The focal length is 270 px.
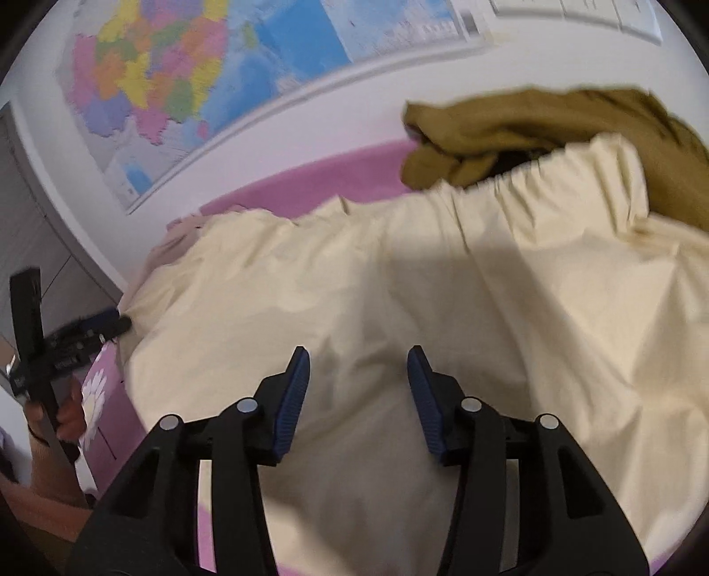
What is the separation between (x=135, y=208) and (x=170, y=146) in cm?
34.4

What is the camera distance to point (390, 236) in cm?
17.5

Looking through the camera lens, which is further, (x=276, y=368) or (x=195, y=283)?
(x=195, y=283)

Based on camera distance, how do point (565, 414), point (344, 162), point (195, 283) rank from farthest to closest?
point (344, 162) > point (195, 283) > point (565, 414)

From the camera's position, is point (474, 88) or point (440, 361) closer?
point (440, 361)

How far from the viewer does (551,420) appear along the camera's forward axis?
0.062 meters

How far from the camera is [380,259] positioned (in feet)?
0.549

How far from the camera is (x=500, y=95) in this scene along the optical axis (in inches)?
8.11

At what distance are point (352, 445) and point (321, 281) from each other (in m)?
0.104

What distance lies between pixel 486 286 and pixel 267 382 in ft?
0.351

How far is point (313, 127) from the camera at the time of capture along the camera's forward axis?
0.328 m

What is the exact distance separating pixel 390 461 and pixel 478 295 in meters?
0.085

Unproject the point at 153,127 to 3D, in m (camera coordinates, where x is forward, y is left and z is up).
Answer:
(0.359, 0.408, 0.331)

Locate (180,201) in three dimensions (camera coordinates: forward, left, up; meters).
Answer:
(0.520, 0.414, 0.212)

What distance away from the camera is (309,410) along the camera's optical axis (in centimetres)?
11.4

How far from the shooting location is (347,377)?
0.122 m

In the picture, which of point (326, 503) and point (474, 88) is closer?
point (326, 503)

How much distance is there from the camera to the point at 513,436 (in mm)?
64

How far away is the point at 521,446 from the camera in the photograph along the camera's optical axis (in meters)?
0.061

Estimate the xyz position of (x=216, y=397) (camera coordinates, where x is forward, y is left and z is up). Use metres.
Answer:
(0.129, 0.077, -0.058)

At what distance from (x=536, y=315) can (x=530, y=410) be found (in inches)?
1.64

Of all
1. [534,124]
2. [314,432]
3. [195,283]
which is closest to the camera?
[314,432]

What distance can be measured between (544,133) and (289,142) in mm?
337
